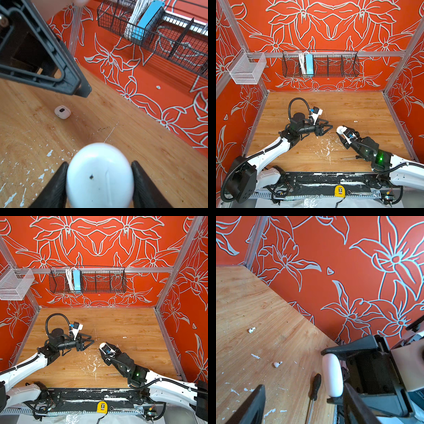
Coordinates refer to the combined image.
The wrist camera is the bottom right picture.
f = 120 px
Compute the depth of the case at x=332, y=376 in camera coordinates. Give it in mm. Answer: 137 millimeters
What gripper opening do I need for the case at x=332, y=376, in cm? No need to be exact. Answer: 2 centimeters
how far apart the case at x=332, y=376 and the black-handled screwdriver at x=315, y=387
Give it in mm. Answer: 288 millimeters
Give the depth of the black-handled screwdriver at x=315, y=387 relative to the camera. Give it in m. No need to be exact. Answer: 0.39 meters
